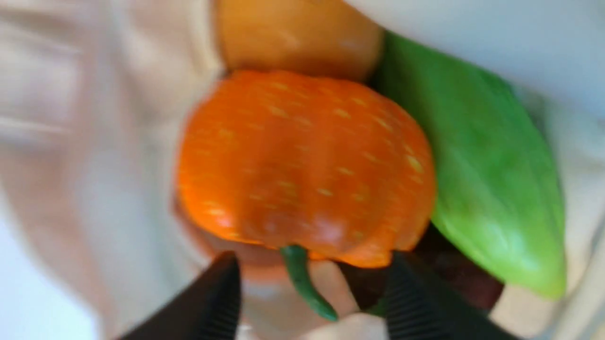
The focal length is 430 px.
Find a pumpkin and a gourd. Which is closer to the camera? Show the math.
Pumpkin: pixel (302, 165), depth ≈ 12.9 cm
Gourd: pixel (482, 189), depth ≈ 15.1 cm
Comparison: 12.9 < 15.1
Closer: pumpkin
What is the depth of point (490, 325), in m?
0.080
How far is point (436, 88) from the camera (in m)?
0.150
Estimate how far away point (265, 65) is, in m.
0.151
